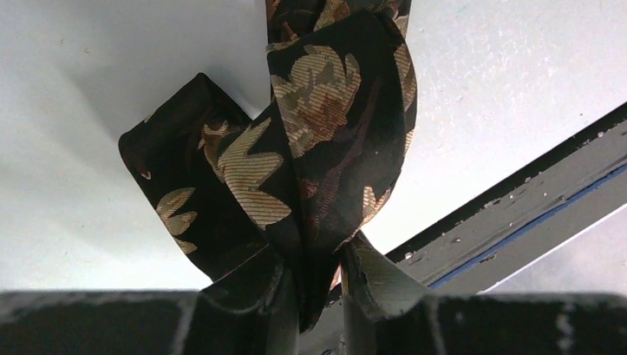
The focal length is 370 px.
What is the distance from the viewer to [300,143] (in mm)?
94

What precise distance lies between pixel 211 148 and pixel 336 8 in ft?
0.271

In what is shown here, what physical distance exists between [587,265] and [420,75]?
0.363 metres

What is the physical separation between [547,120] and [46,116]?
29.8cm

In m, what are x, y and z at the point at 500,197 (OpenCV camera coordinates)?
(0.150, 0.016, 0.293)

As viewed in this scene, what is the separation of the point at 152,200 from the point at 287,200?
0.094 metres

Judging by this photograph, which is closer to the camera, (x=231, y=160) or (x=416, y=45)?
(x=231, y=160)

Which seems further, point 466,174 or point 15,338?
point 466,174

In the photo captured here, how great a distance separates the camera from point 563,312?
32 millimetres

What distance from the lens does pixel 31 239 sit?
0.639 feet

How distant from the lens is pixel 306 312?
0.108 m

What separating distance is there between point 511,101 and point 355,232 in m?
0.190

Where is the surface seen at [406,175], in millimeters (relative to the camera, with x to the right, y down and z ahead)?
(62, -1, 248)

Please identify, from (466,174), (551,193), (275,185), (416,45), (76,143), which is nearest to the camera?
(275,185)

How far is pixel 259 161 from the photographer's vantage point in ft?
0.323

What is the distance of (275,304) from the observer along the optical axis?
0.216ft

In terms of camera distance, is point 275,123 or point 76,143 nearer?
point 275,123

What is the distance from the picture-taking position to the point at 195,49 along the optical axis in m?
0.165

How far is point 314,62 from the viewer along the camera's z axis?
0.098 metres

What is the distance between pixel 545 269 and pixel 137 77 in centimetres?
41.6

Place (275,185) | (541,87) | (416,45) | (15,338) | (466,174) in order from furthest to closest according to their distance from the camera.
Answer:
(466,174) → (541,87) → (416,45) → (275,185) → (15,338)

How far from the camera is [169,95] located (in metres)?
0.173

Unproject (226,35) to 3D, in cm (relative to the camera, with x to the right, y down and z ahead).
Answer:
(-3.8, -6.3, 16.5)
